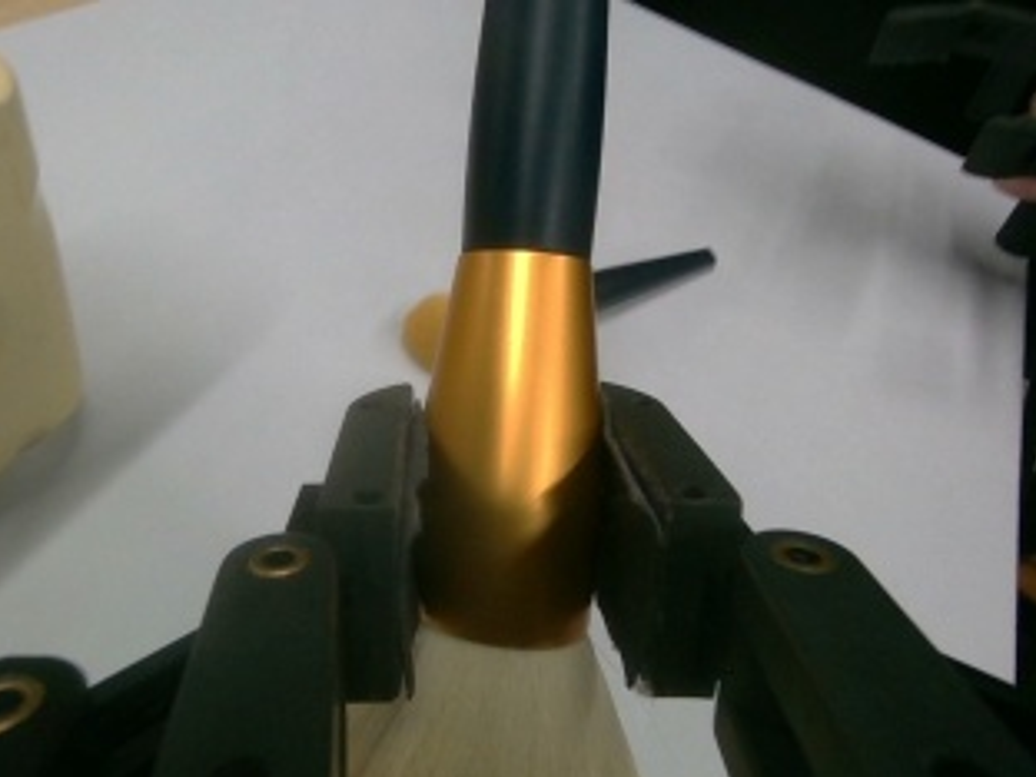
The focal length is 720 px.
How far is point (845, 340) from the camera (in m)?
0.342
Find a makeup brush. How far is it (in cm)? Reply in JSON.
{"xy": [513, 612], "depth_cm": 8.1}
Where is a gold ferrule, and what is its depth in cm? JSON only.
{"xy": [513, 489], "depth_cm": 8.0}
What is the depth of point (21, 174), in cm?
15.5
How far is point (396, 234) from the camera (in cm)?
31.5
